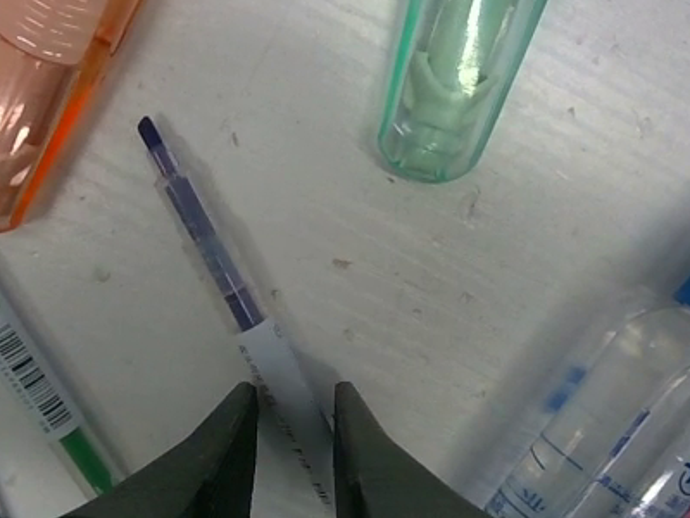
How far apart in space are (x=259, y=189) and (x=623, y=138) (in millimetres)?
74

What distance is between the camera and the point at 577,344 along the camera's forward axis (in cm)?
15.0

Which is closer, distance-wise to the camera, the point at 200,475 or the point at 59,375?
the point at 200,475

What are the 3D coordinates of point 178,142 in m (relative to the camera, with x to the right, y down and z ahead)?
(-0.033, -0.023, 0.135)

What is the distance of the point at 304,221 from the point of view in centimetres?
14.0

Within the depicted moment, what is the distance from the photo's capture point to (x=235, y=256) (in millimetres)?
140

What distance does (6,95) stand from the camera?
0.12 meters

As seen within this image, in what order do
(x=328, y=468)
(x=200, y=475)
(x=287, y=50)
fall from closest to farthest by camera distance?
(x=200, y=475)
(x=287, y=50)
(x=328, y=468)

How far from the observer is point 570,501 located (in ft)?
0.45

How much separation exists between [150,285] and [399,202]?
55 millimetres

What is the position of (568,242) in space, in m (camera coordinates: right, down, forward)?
(0.047, -0.003, 0.144)

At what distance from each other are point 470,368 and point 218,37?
8.6cm

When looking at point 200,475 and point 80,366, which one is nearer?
point 200,475

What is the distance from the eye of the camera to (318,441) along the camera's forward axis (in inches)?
5.90

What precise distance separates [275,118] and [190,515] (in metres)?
0.08

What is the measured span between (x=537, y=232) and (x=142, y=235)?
0.269 ft

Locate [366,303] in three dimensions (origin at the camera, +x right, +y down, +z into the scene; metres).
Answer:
(0.005, 0.010, 0.145)

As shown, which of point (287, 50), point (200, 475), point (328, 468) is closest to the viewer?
point (200, 475)

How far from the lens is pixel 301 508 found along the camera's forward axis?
6.12 inches

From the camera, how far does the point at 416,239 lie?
14.2cm

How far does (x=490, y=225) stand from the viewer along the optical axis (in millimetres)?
142

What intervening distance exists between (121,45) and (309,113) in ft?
0.12
